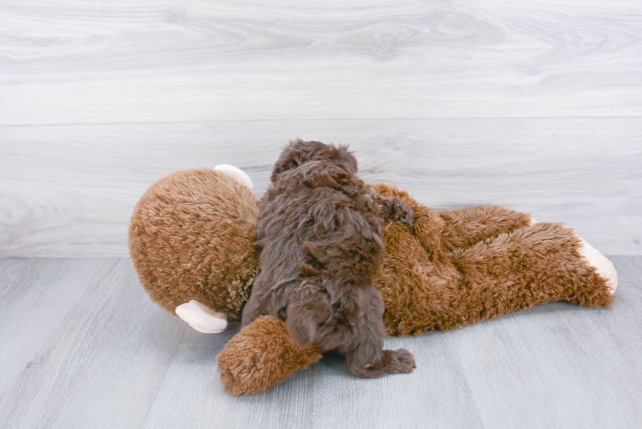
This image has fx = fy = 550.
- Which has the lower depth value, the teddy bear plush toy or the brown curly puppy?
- the brown curly puppy
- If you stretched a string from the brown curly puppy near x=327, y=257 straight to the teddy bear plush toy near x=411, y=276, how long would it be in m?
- 0.16 m
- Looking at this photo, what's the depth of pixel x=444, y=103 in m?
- 0.83 m
